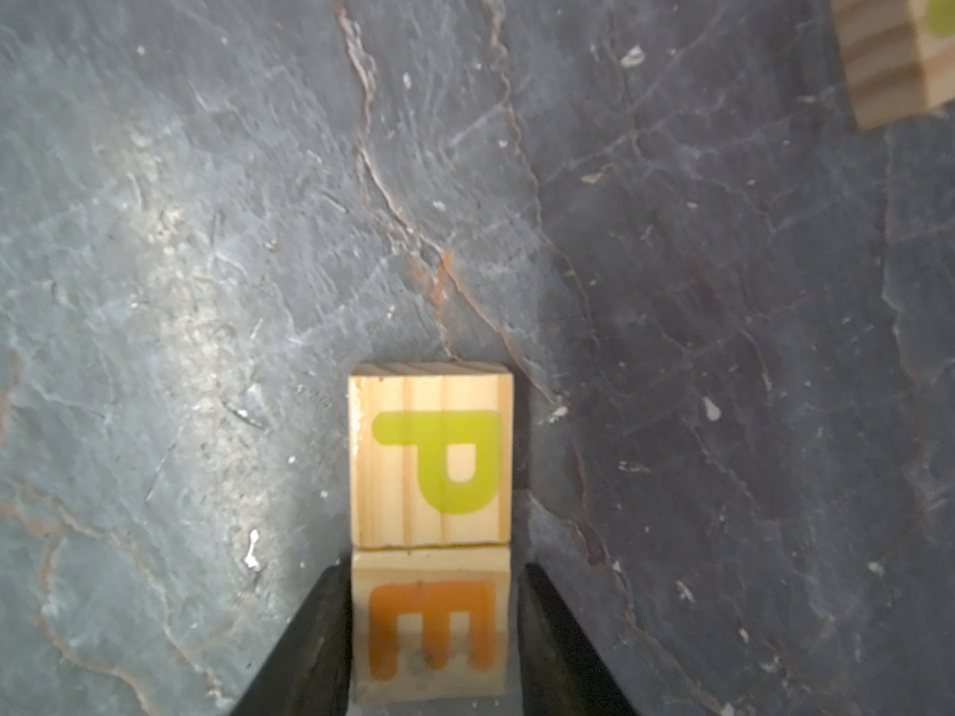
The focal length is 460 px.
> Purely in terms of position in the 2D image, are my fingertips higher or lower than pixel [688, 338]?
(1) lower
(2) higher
1
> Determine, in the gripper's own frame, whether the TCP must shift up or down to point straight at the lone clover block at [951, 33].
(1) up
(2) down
1
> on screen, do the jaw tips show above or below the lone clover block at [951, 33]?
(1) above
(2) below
2
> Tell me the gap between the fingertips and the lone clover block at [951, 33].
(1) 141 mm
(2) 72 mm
1
